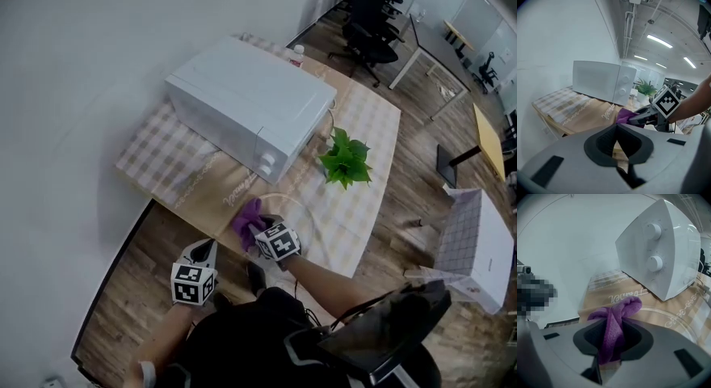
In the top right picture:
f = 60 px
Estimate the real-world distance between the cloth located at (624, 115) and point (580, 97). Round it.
~32 centimetres.

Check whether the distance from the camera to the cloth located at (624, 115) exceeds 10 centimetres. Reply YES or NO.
YES.

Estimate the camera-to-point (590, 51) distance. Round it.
~81 centimetres.

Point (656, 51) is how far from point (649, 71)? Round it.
~187 centimetres.

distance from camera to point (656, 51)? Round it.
~309 centimetres.

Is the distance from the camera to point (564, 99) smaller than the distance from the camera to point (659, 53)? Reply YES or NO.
YES.

